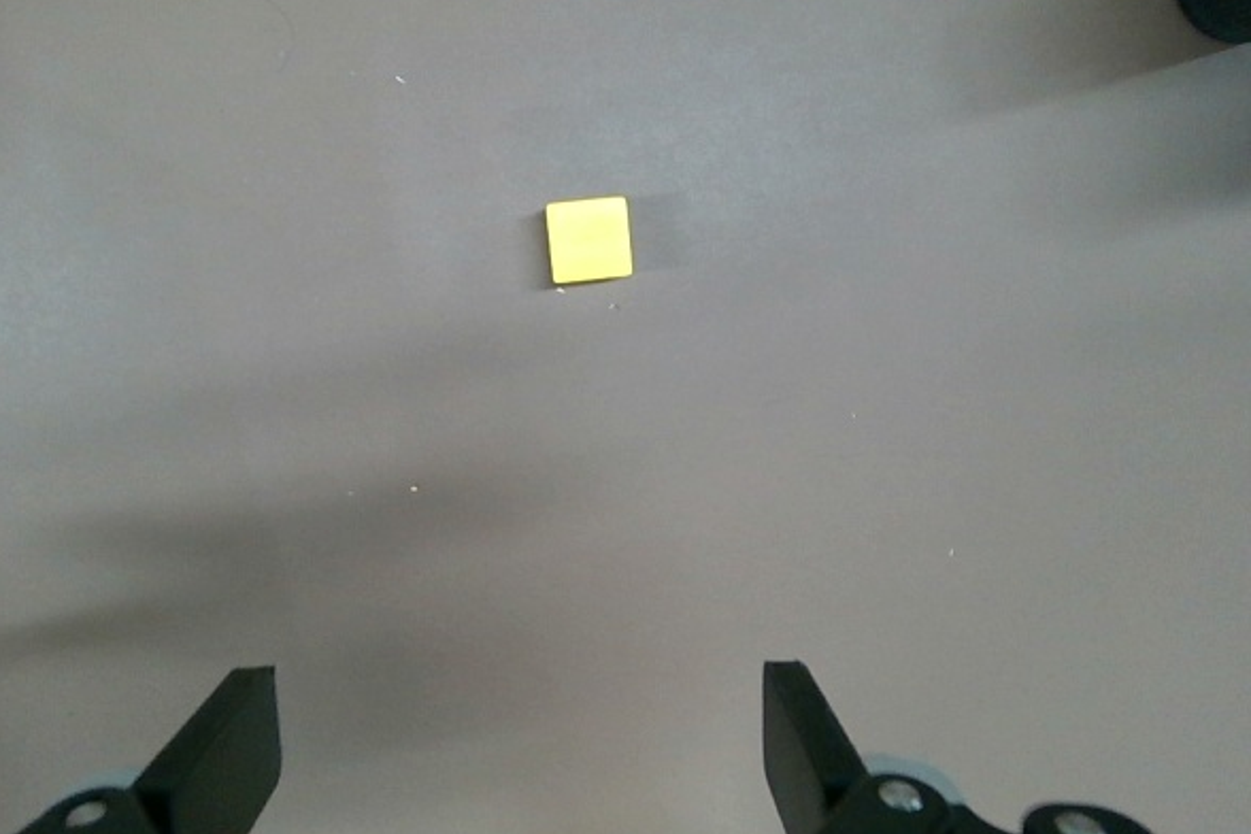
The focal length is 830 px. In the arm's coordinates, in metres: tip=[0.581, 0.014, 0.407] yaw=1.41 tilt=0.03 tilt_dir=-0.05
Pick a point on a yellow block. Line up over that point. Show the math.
Yellow block: pixel (586, 228)
Spot straight below the gripper: (551, 378)
Error right in the image ~ 0.023 m
Error up in the image ~ 0.100 m
Image right, in the arm's axes = (cos(yaw), sin(yaw)) = (cos(1.41), sin(1.41)) = (0.160, 0.987)
Image up, in the arm's axes = (-sin(yaw), cos(yaw)) = (-0.987, 0.160)
Move = error right * image right + error up * image up = 0.023 * (0.160, 0.987) + 0.100 * (-0.987, 0.160) = (-0.095, 0.039) m
New position = tip + move = (0.581, 0.014) + (-0.095, 0.039) = (0.486, 0.053) m
Distance to move = sqrt((-0.095)**2 + 0.039**2) = 0.103 m
Lined up already (within 0.02 m)? 0.103 >= 0.02, so no
